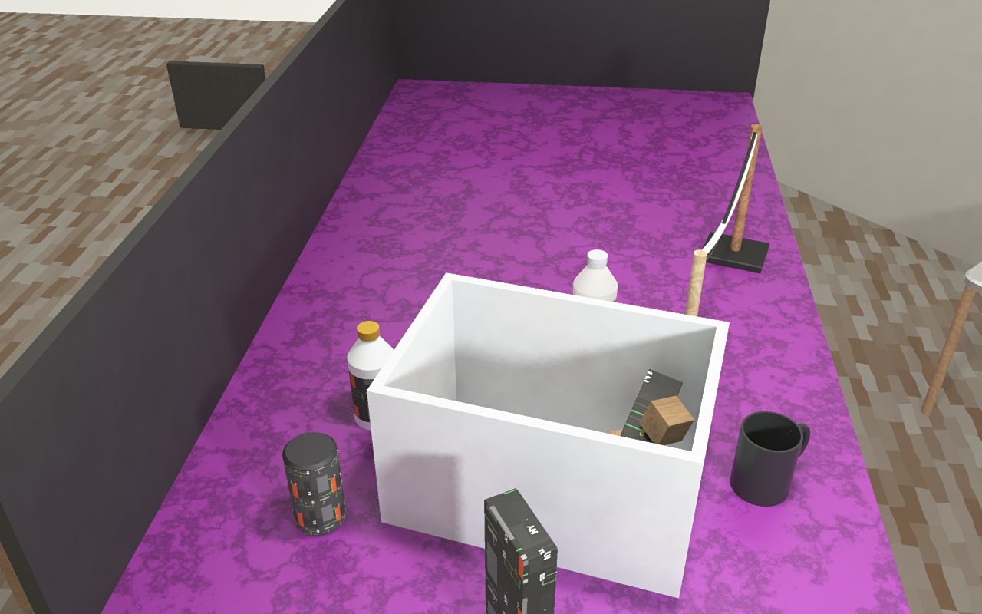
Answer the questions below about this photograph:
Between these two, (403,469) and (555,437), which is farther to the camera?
(403,469)

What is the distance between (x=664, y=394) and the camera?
1.134m

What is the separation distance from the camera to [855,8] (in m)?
3.181

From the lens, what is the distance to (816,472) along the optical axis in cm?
121.8

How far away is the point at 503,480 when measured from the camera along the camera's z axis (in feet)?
3.398

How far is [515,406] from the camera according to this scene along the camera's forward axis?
1.305 metres

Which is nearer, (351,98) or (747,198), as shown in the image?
(747,198)

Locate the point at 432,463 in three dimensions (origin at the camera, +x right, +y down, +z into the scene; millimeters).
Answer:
(-69, 184, 1058)

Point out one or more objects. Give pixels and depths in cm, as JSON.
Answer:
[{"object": "box", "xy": [517, 558], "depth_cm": 87.9}, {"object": "can", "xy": [314, 483], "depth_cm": 107.6}]

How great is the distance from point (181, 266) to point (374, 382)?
0.346 meters

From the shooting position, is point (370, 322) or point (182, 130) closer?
point (370, 322)

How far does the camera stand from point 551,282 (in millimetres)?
1605

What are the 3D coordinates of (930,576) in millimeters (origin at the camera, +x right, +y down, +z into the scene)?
(1021, 625, 2085)

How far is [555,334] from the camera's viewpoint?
1208 millimetres

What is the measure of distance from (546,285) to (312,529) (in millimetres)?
656

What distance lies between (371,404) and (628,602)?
37.9 cm

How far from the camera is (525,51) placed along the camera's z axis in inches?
92.06

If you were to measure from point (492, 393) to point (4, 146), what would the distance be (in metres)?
3.600
